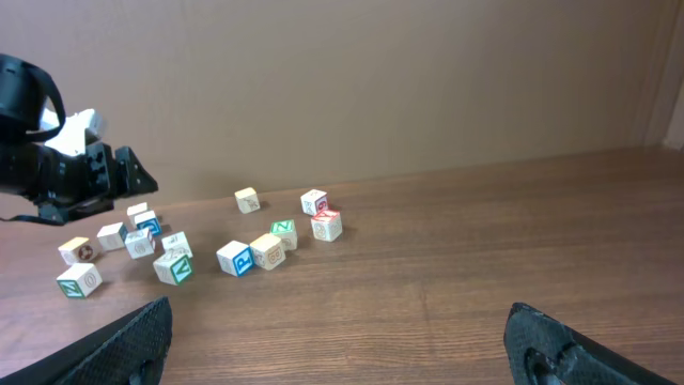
**Question:** Should someone behind the camera, looking the same way, grab the pale wooden cube at x=236, y=261 with their right or left hand if they want to reach across their body?
**Answer:** right

**Question:** If the gripper swept sideways toward the pale wooden cube at x=236, y=261, which of its sides, right or left, would the gripper reach last, as seen from the camera?
**Answer:** left

**Question:** From the camera's view, which way should the gripper move to reach the green-faced cube at x=283, y=229: left or right?
**Answer:** left

